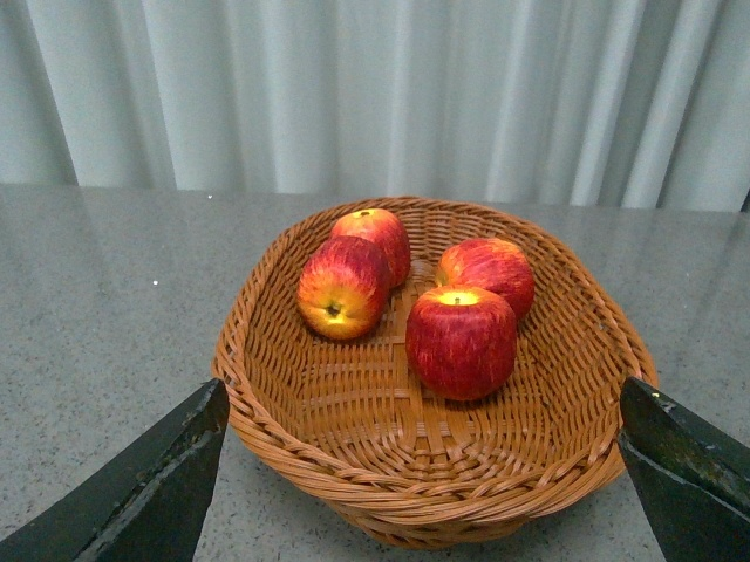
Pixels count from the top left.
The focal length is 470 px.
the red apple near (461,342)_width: 6 centimeters.
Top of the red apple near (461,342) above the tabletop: 8 centimeters.
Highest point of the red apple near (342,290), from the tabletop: 8 centimeters.
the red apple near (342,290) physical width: 6 centimeters.
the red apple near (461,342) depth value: 26 centimeters.
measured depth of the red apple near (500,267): 32 centimeters.
